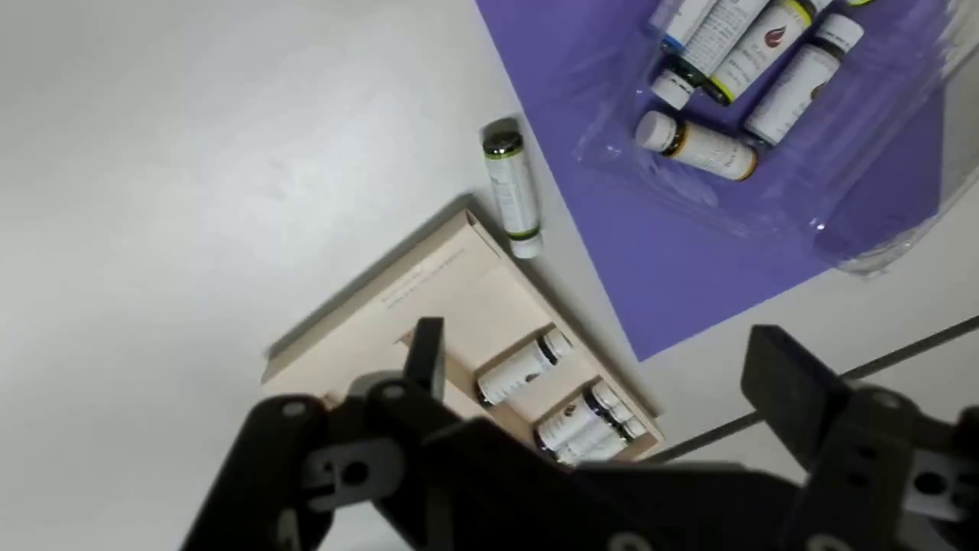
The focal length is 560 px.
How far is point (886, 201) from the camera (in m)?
0.418
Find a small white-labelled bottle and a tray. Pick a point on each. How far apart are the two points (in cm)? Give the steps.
Small white-labelled bottle: at (512, 191), depth ≈ 33.3 cm
Tray: at (437, 294), depth ≈ 35.7 cm
Offset in the image plane ≈ 7.8 cm
Depth offset = 35.7 - 33.3 = 2.4 cm
Straight-line distance = √(offset in the image plane² + depth offset²) = √(7.8² + 2.4²) = 8.2 cm
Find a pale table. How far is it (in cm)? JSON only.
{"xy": [152, 191], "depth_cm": 31.6}
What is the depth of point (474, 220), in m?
0.349
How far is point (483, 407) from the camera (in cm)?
43.8
